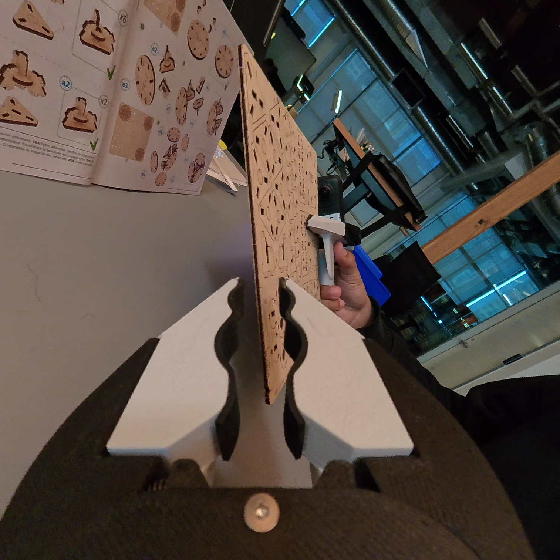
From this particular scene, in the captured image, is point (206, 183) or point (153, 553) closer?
point (153, 553)

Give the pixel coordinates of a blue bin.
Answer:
[370,273]

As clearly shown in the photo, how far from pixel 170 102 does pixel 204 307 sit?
0.244m

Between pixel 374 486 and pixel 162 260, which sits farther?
pixel 162 260

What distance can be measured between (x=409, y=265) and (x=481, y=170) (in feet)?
9.731

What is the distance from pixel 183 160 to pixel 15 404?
291mm

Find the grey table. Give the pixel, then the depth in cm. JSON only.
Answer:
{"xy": [65, 262], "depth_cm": 16.9}

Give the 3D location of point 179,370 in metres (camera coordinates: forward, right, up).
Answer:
(0.079, -0.028, -0.026)

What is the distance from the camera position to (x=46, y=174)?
0.200m

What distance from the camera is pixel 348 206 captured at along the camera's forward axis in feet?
5.978

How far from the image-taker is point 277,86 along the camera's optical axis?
7.167 feet

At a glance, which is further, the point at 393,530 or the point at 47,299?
the point at 47,299

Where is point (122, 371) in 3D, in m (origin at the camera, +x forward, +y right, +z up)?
(0.078, -0.044, -0.026)

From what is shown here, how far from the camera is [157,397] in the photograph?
0.071 metres

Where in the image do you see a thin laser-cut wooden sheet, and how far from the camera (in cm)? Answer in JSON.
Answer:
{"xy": [280, 169], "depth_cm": 20.5}

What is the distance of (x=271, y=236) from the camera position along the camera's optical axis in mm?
176

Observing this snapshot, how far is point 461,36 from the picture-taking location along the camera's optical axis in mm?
3956

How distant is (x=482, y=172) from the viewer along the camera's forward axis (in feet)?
14.438

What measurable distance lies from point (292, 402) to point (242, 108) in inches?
5.40

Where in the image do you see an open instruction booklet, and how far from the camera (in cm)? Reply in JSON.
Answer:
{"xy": [27, 69], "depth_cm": 16.9}

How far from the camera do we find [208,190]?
0.458m
